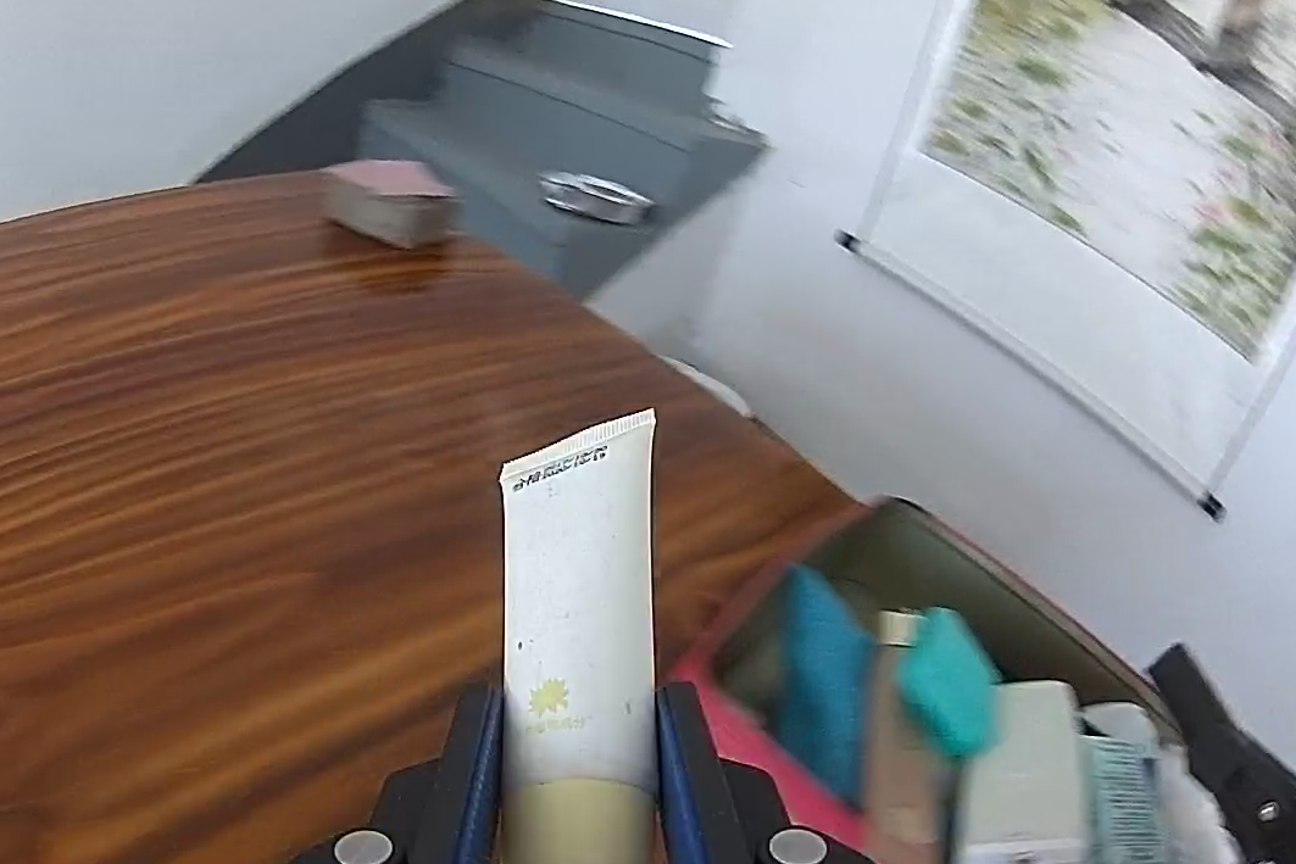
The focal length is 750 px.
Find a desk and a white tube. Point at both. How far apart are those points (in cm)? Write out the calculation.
Desk: at (35, 555), depth ≈ 25.9 cm
White tube: at (580, 640), depth ≈ 11.6 cm
Offset in the image plane ≈ 22.6 cm
Depth offset = 25.9 − 11.6 = 14.3 cm
Distance = √(offset in the image plane² + depth offset²) = √(22.6² + 14.3²) = 26.7 cm
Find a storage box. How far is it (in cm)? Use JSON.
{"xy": [901, 530], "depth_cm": 31.8}
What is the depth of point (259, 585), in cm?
28.0
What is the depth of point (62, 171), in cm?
130.7
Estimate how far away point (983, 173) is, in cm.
97.8
